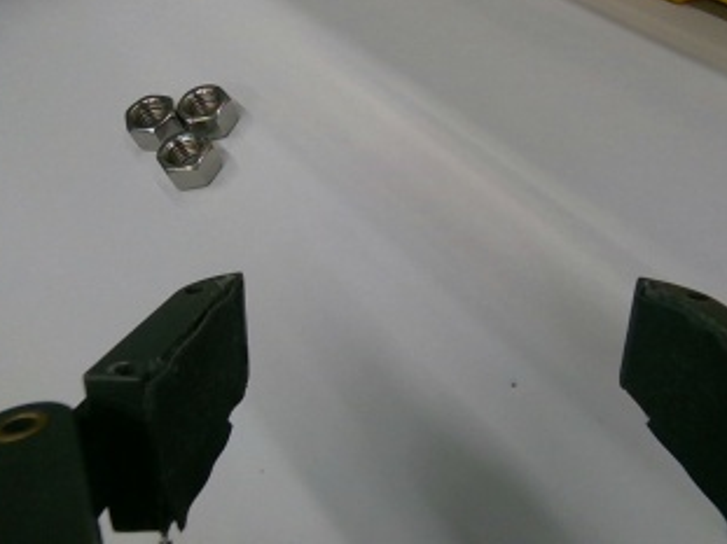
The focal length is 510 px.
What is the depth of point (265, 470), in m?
0.15
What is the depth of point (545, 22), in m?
0.23
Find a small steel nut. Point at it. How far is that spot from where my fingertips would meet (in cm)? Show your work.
Where the fingertips would meet: pixel (425, 293), depth ~ 11.2 cm
Small steel nut: pixel (190, 159), depth ~ 20.7 cm
Forward = object depth - fingertip depth = 20.7 - 11.2 = 9.5 cm
Right of the fingertips ~ -8.8 cm
Down from the fingertips ~ -4.9 cm
Total distance = sqrt(forward**2 + right**2 + down**2) = sqrt(9.5**2 + (-8.8)**2 + (-4.9)**2) = 13.8 cm
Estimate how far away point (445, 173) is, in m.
0.19
